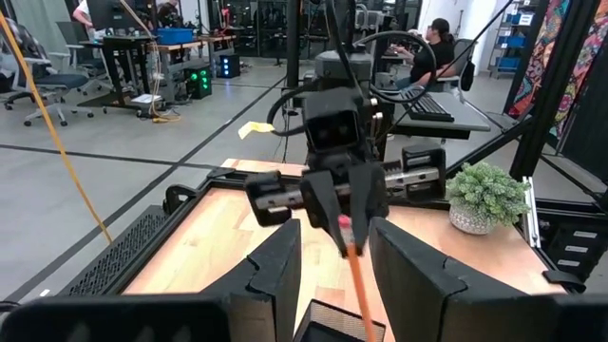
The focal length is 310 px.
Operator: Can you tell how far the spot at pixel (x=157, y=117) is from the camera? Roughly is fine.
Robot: About 3.8 meters
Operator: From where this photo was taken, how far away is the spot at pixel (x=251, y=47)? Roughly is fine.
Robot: About 5.7 meters
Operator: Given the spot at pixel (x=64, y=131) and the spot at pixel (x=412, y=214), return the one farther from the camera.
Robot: The spot at pixel (x=64, y=131)
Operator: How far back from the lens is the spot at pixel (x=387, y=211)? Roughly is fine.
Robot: About 0.3 meters
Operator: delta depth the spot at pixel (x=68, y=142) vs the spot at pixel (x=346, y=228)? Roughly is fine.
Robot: About 2.9 meters
